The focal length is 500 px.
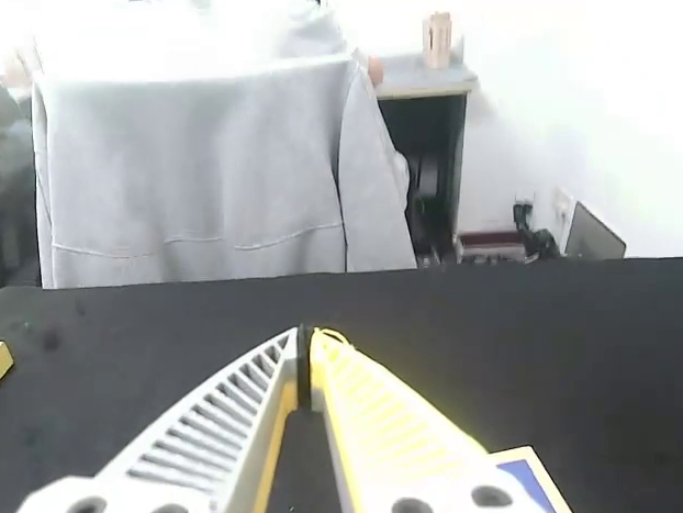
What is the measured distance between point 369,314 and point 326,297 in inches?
2.52

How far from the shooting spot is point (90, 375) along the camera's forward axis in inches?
20.56

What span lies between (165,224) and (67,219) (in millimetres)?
130

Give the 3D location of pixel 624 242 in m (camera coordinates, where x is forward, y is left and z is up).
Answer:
(1.627, -0.903, 0.046)

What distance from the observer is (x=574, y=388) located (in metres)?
0.456

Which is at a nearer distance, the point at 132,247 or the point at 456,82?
the point at 132,247

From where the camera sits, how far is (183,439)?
0.087 meters

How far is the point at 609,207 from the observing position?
5.545ft

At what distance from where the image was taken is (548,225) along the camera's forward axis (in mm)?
2107

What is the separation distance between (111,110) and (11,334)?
0.987 ft

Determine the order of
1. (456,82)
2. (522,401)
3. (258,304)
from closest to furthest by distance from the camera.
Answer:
(522,401) < (258,304) < (456,82)

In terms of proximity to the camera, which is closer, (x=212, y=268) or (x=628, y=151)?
(x=212, y=268)

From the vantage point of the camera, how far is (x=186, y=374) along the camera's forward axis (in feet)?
1.684

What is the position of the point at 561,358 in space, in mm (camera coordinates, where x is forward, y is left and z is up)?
(489, -211, -98)

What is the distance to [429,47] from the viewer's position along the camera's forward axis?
1.989m

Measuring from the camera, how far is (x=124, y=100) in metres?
0.630

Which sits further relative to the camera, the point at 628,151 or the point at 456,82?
the point at 456,82

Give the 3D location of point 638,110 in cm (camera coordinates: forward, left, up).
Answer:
(149.9, -87.7, 43.2)

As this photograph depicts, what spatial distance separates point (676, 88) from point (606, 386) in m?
1.232

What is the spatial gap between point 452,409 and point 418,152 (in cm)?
180.2

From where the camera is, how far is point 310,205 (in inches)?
28.57

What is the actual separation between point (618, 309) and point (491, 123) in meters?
1.686

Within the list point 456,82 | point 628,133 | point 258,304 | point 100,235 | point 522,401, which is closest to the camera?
point 522,401
